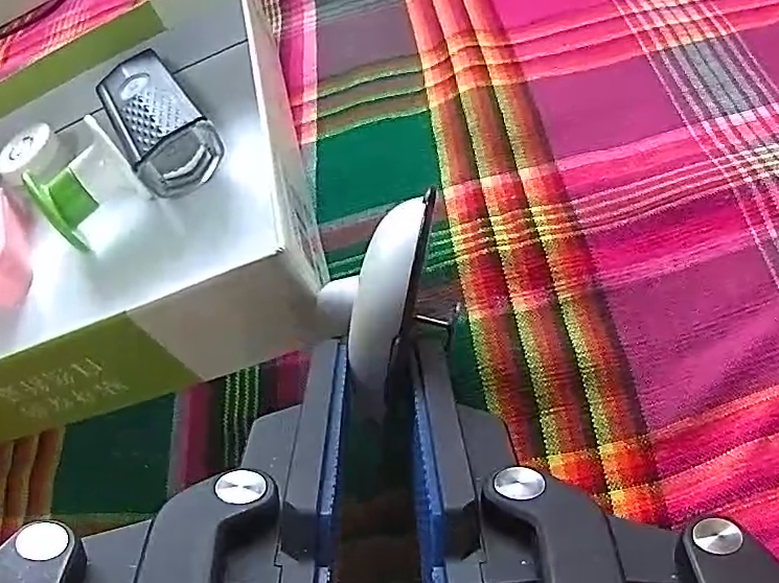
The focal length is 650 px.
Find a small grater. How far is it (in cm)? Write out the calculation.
Position in the image: (166, 137)
Edges: (124, 152), (191, 100)
Apparent size = sqrt((191 - 124)^2 + (152 - 100)^2) = 85 px
True size: about 2.6 cm
Distance = focal length * true size / apparent size = 650 * 2.6 / 85 = 19.9 cm
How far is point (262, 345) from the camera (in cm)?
14.5
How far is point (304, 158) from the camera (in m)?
0.195
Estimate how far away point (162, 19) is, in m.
0.225
